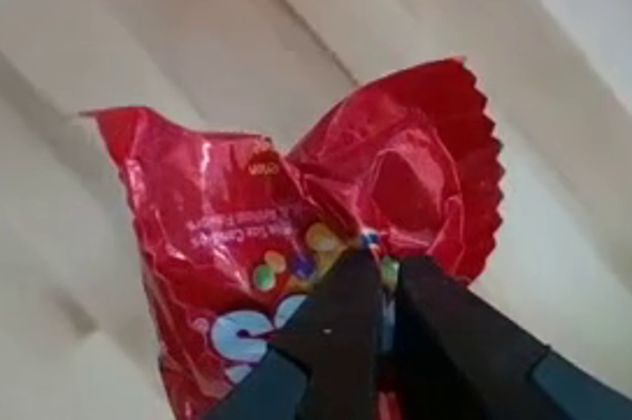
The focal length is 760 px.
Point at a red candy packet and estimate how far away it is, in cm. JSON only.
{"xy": [252, 214], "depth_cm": 11.1}
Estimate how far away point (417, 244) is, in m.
0.113
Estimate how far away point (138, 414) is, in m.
0.314
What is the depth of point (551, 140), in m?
0.299
